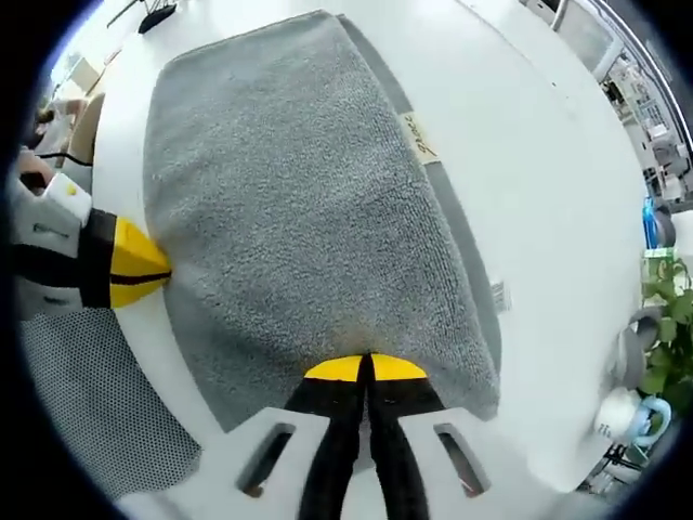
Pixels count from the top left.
Nearer to camera: the grey towel @ (304, 217), or the point at (513, 385)?
the grey towel @ (304, 217)
Next, the distance between the round white table @ (540, 163) and the grey towel @ (304, 217).
20.6 cm
Which sits in front relative to the camera, the point at (365, 275) or the round white table @ (540, 163)?
the point at (365, 275)
How far are the point at (365, 275) and the point at (205, 217) from each other?
9.5 cm
For this image, determine the depth of the point at (355, 234).
10.8 cm
If I'm looking through this camera, how far away is the point at (379, 160)?
11.1 cm
Let me check the distance from the point at (407, 62) to the point at (445, 133).
8.0 cm
